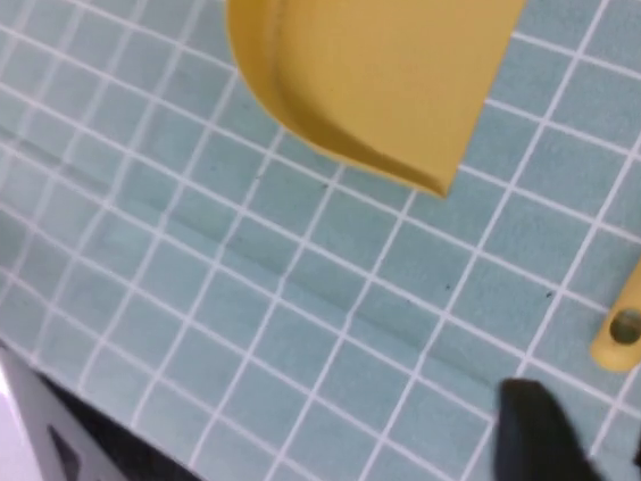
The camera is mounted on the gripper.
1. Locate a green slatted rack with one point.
This photo doesn't show any green slatted rack.
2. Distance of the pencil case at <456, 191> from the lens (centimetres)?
I can't see the pencil case here.
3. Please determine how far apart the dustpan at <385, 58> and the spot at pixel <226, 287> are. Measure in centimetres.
17.0 centimeters
